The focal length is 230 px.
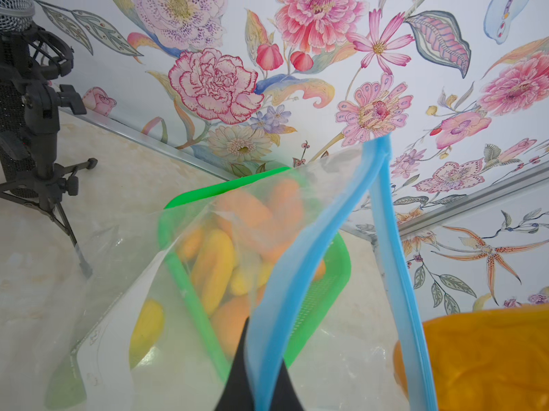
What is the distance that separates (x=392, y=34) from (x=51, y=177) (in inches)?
18.99

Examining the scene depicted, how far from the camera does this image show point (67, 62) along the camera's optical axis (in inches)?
7.93

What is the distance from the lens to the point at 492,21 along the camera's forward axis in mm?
357

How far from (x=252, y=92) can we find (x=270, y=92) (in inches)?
1.27

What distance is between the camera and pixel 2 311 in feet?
0.75

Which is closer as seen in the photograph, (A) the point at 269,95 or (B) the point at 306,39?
(B) the point at 306,39

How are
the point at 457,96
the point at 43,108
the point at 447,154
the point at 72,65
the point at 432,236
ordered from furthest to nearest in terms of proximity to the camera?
1. the point at 432,236
2. the point at 447,154
3. the point at 457,96
4. the point at 72,65
5. the point at 43,108

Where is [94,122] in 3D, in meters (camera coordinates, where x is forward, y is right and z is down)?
(0.388, -0.323, -0.140)

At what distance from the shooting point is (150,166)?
1.349ft

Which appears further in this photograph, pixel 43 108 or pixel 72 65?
pixel 72 65

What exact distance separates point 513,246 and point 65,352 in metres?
0.94

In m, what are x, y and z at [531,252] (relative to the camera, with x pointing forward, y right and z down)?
(0.622, 0.633, 0.109)

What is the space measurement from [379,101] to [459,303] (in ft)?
1.97

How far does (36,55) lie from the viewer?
199 mm

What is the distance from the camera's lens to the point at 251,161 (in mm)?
538

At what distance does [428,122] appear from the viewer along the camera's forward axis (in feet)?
1.63

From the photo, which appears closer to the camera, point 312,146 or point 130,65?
point 130,65

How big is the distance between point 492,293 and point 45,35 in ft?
3.21

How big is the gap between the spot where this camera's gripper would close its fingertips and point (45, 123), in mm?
225

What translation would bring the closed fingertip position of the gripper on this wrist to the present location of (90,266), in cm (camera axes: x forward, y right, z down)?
(19.7, -24.0, 2.8)

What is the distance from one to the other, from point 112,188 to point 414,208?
0.82 metres

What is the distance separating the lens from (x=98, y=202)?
0.33m

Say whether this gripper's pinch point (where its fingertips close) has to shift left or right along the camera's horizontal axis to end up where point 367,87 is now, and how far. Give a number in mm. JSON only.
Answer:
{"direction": "right", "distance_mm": 170}

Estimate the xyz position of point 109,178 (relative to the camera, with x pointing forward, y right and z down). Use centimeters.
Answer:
(35.5, -26.8, -4.0)

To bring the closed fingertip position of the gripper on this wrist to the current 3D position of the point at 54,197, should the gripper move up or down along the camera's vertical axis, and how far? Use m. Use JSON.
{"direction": "up", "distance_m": 0.057}

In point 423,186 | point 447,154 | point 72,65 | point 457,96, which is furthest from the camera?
point 423,186

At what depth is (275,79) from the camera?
39.0cm
